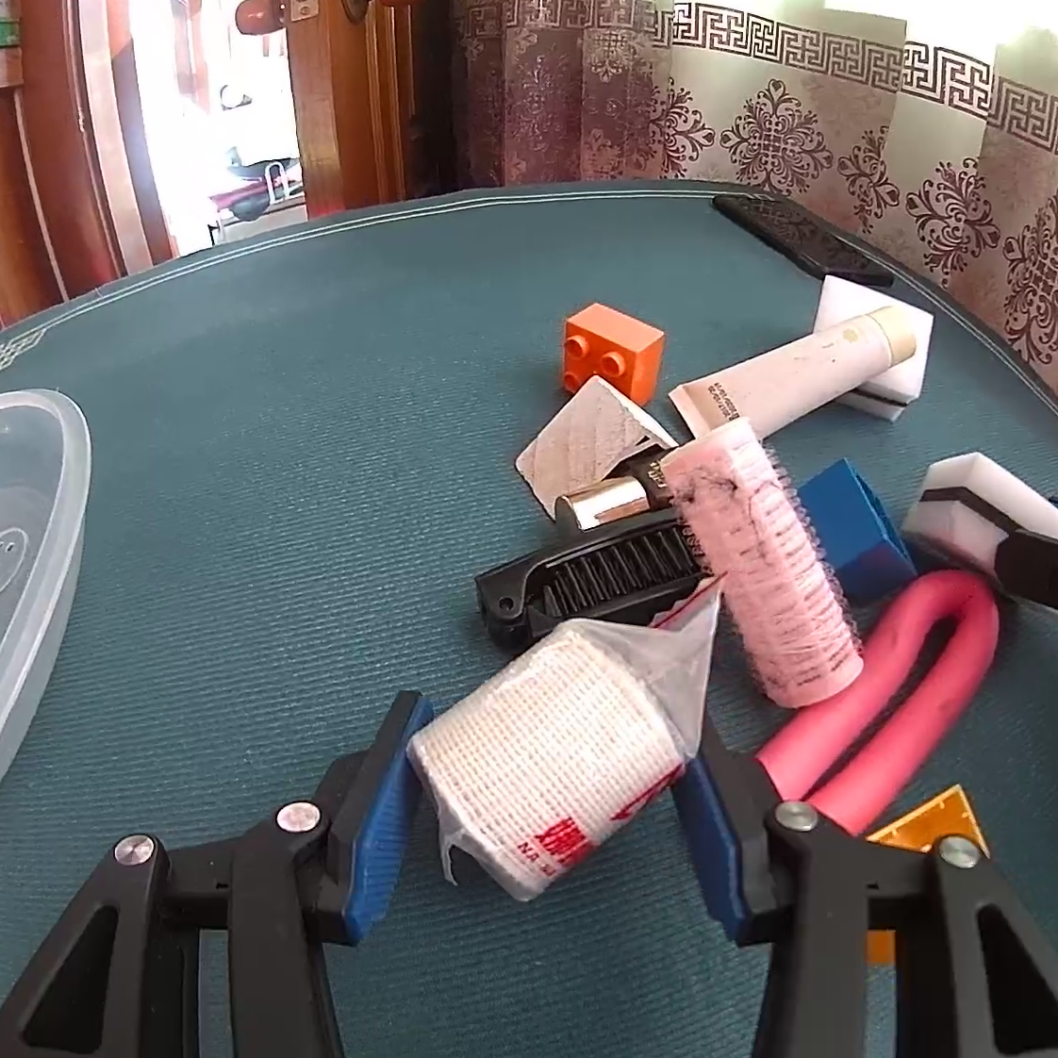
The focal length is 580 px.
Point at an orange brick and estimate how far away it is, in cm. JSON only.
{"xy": [611, 345], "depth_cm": 19.3}
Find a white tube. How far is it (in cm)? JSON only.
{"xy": [773, 388], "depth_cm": 19.2}
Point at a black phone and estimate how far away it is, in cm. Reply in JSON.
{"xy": [768, 217], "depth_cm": 38.7}
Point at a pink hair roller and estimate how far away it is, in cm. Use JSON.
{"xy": [747, 523], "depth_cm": 12.6}
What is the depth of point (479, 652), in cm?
15.0
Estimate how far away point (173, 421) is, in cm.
21.5
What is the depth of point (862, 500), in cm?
14.5
